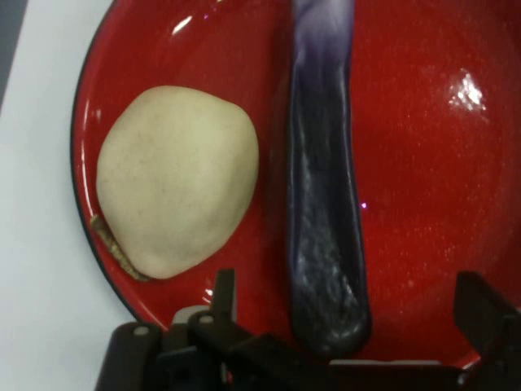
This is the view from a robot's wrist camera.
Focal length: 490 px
gripper opening for the potato near column 175, row 215: 7 centimetres
sensor-to-potato near column 175, row 215 distance: 21 centimetres
measured depth of the eggplant near column 326, row 204: 22 centimetres
